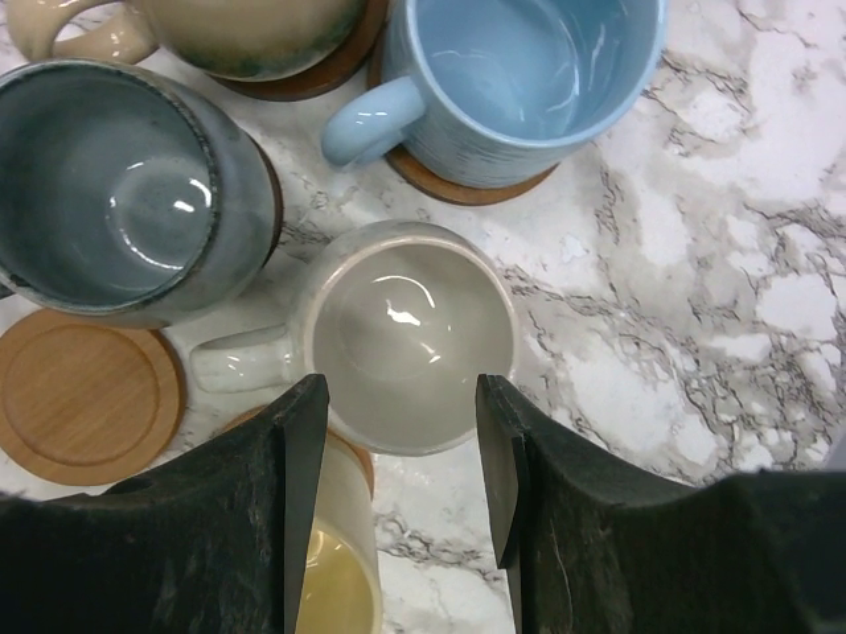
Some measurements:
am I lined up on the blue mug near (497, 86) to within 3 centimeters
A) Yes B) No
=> B
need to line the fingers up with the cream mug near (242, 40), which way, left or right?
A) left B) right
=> A
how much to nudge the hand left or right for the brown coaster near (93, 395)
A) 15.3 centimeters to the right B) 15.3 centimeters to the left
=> B
